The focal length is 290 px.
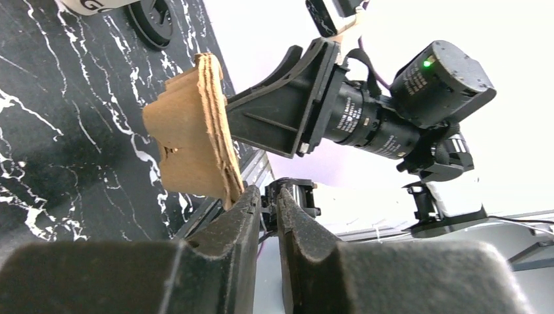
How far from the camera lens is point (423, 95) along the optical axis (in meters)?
0.240

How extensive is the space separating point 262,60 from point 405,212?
18.00 inches

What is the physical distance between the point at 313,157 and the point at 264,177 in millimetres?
141

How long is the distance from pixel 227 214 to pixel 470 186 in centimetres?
44.9

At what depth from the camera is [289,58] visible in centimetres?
28.5

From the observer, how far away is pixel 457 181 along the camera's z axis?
0.414m

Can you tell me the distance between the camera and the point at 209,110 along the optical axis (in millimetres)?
160

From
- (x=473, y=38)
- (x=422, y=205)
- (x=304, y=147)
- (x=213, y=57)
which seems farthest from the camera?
(x=473, y=38)

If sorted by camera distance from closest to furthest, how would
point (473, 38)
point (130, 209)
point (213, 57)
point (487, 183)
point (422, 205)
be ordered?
point (213, 57) → point (130, 209) → point (422, 205) → point (473, 38) → point (487, 183)

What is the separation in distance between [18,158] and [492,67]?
801mm

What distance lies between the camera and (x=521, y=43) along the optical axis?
59.4 centimetres

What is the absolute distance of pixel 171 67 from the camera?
437 millimetres

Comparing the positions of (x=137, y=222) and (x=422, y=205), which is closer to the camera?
(x=137, y=222)

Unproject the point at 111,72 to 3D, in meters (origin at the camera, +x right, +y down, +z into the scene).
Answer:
(-0.187, -0.095, 0.317)

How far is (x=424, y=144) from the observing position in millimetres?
292

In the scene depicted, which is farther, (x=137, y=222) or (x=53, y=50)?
(x=137, y=222)

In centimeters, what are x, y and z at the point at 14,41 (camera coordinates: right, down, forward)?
(-21.2, -9.3, 22.4)

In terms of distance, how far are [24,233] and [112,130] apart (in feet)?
0.429

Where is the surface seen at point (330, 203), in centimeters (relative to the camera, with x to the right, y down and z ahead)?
(8.7, 7.5, 46.5)

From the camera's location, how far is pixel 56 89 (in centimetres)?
24.9

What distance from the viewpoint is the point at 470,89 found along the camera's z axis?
22.4 cm

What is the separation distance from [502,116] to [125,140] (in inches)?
29.92

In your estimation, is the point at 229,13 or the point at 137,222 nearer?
the point at 137,222
